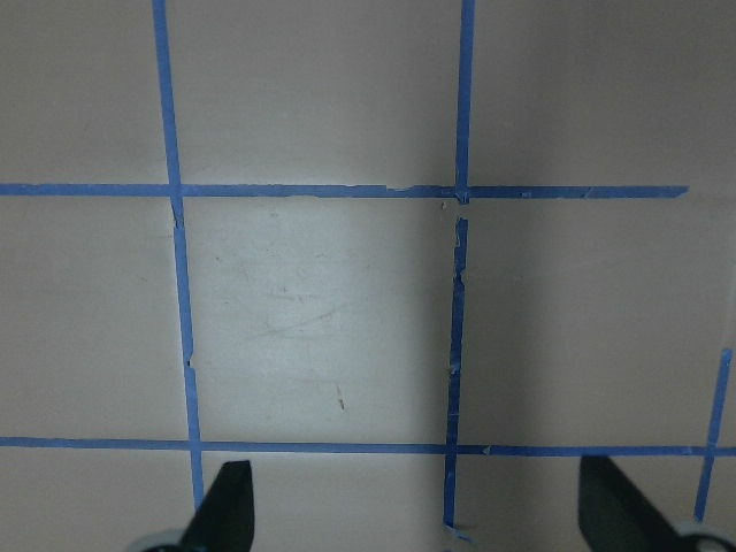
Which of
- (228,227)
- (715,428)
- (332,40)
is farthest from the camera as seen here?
(715,428)

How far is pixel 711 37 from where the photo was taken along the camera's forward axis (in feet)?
1.35

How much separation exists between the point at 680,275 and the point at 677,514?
24.0 centimetres

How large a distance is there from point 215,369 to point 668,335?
407mm

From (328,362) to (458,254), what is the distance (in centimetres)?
15.1

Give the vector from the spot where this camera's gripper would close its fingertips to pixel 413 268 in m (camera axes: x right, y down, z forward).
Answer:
(0.024, -0.066, 0.301)

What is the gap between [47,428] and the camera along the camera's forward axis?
1.655 feet

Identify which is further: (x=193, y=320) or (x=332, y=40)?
(x=193, y=320)

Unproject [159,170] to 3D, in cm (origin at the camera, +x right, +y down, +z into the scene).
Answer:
(-17.7, -9.0, 44.6)

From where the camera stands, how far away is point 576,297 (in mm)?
464

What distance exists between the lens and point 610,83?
0.42m

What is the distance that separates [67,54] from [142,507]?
0.42m

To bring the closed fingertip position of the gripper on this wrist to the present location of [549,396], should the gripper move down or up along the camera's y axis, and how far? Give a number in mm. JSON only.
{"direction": "down", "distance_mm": 50}

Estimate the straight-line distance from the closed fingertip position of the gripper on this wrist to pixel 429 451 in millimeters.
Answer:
360

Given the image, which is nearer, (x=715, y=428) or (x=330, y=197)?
(x=330, y=197)

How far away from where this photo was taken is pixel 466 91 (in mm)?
426

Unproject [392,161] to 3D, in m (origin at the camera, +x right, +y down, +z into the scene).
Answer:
(0.018, -0.096, 0.440)

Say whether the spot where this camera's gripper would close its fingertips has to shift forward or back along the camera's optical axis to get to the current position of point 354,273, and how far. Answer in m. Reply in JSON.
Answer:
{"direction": "forward", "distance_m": 0.303}

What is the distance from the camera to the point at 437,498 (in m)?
0.52

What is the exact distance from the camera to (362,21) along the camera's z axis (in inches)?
16.34

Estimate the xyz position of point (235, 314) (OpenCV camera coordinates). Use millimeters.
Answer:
(-121, 32, 474)

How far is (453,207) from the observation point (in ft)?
1.47

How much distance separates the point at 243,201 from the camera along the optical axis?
1.478ft

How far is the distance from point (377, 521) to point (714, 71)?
491 mm

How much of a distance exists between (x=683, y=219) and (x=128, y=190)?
0.47m

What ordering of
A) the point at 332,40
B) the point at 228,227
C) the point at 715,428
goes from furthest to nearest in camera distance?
the point at 715,428, the point at 228,227, the point at 332,40

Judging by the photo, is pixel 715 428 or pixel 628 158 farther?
pixel 715 428
